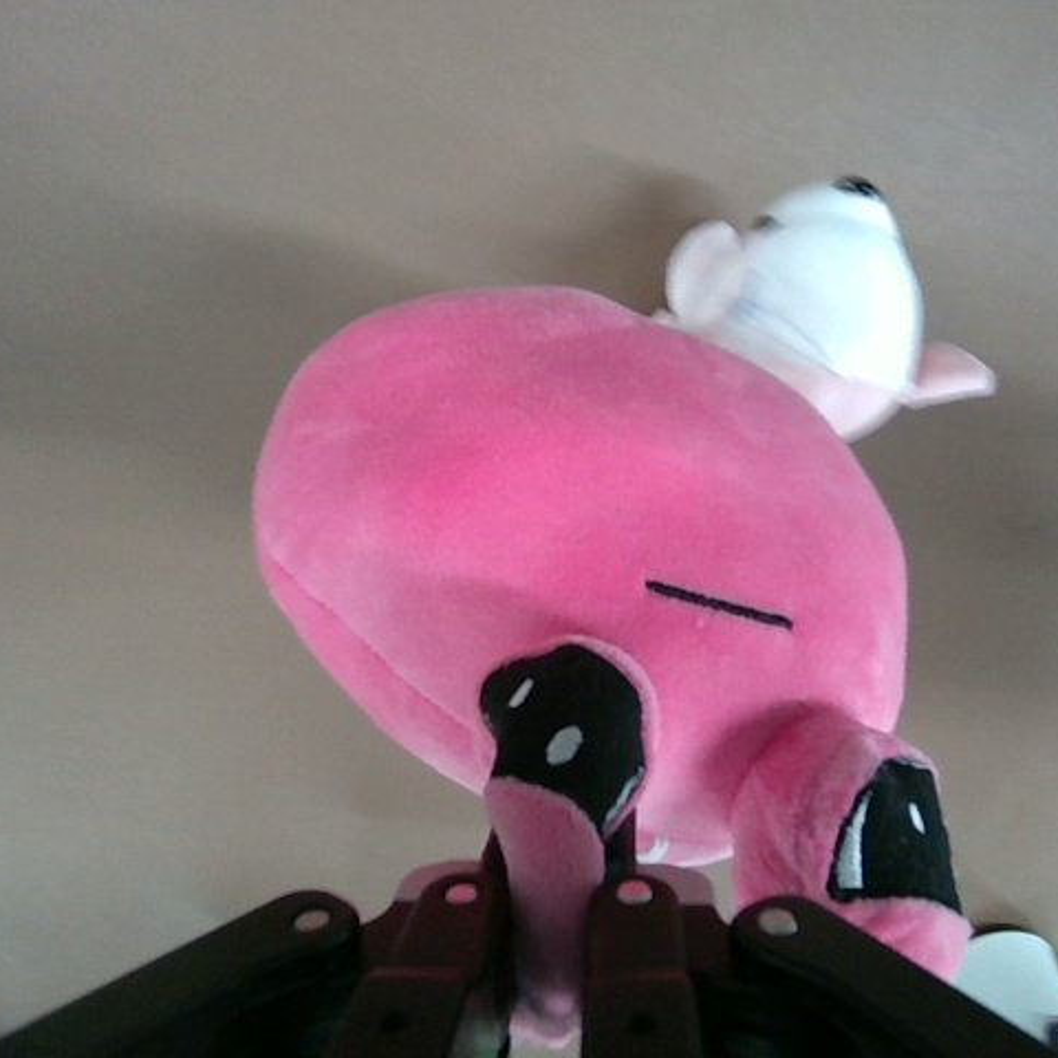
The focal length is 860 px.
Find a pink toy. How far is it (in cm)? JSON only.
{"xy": [594, 563], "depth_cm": 17.6}
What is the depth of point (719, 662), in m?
0.179
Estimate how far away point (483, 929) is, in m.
0.111
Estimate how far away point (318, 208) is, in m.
0.430
